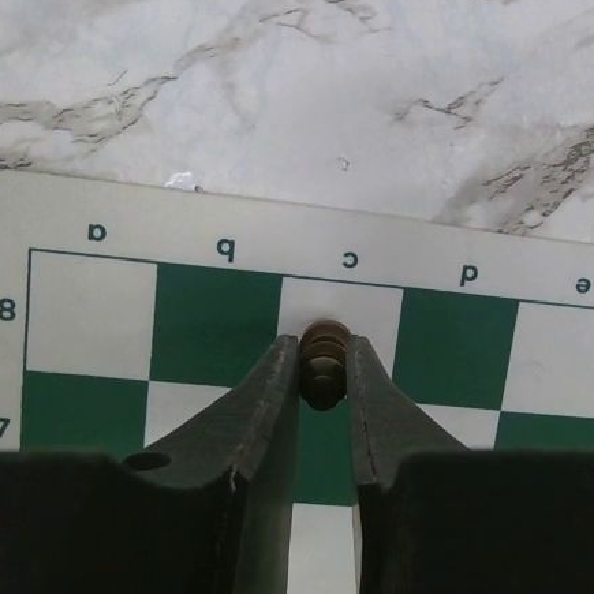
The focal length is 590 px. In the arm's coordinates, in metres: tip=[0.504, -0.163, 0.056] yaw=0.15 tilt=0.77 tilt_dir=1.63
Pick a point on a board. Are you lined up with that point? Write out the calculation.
Board: at (557, 344)
Going straight down, the gripper lands at: (318, 323)
Offset right in the image ≈ 0.078 m
Offset up in the image ≈ -0.009 m
Image right, in the arm's axes = (cos(yaw), sin(yaw)) = (cos(0.15), sin(0.15)) = (0.989, 0.149)
Image up, in the arm's axes = (-sin(yaw), cos(yaw)) = (-0.149, 0.989)
Move = offset right * image right + offset up * image up = 0.078 * (0.989, 0.149) + (-0.009) * (-0.149, 0.989) = (0.078, 0.003) m
New position = tip + move = (0.504, -0.163) + (0.078, 0.003) = (0.582, -0.160) m
Distance to move = sqrt(0.078^2 + 0.003^2) = 0.078 m
Lined up (within 0.02 m)? 0.078 >= 0.02, so no
